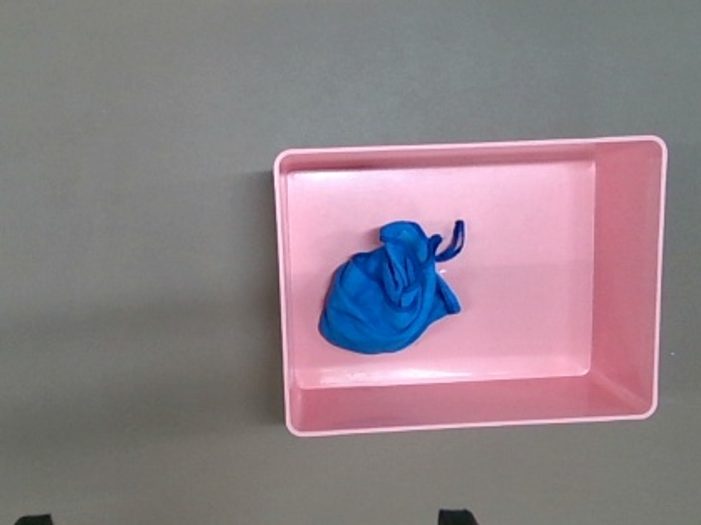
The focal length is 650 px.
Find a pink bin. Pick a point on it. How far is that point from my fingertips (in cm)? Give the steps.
Where the fingertips would meet: pixel (247, 524), depth ≈ 16.4 cm
Pink bin: pixel (556, 278), depth ≈ 63.4 cm
Ahead = object depth - fingertip depth = 63.4 - 16.4 = 47.0 cm
Right of the fingertips ≈ 27.2 cm
Down from the fingertips ≈ -7.0 cm
Total distance = √(ahead² + right² + down²) = √(47.0² + 27.2² + (-7.0)²) = 54.8 cm
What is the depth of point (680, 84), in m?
0.61
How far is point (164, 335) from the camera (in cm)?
64.0
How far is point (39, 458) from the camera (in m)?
0.66
